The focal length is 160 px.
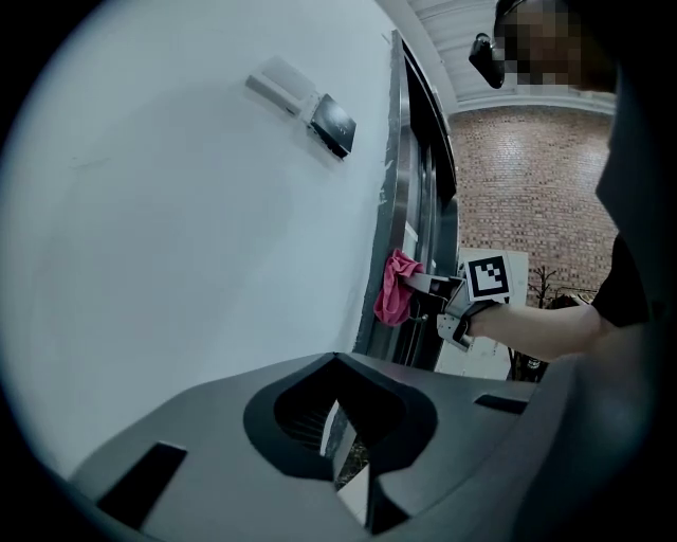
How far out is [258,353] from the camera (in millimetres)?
161

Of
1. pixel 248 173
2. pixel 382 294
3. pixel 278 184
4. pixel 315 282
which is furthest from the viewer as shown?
pixel 382 294

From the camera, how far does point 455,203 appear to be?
181.0cm

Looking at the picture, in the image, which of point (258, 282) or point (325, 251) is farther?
point (325, 251)

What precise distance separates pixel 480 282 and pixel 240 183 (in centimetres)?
31.0

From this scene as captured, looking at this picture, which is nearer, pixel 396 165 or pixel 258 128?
pixel 258 128

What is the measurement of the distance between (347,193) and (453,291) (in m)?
0.23

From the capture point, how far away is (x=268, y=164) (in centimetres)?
15.3

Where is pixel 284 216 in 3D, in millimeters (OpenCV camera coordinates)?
(-64, -61, 176)

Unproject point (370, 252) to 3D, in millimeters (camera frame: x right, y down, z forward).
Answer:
(63, -32, 311)

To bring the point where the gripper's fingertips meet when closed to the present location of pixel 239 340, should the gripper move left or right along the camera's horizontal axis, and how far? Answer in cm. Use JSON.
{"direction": "left", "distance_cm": 11.3}

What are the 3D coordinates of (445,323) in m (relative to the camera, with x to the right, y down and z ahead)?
(0.168, 0.086, 0.217)

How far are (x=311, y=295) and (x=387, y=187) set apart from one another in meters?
0.27

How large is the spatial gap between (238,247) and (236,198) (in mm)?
49

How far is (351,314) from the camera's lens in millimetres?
283

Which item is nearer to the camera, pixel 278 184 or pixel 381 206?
pixel 278 184

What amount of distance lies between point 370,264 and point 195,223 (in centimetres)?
27.6

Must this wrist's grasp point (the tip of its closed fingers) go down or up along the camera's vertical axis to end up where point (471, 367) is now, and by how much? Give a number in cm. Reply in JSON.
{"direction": "down", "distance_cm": 115.0}

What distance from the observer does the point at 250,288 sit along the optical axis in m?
0.15

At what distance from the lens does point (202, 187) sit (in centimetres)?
11.0

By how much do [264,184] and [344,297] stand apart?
0.660 ft

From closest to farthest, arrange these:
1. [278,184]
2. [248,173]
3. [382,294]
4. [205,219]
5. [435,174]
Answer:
1. [205,219]
2. [248,173]
3. [278,184]
4. [382,294]
5. [435,174]

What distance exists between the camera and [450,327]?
0.700 ft

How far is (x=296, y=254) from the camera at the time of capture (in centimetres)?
19.4

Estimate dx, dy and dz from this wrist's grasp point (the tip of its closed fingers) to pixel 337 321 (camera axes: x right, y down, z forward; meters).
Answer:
(-0.009, 0.034, 0.148)

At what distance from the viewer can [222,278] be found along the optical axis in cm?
13.3

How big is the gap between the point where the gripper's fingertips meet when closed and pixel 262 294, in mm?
110
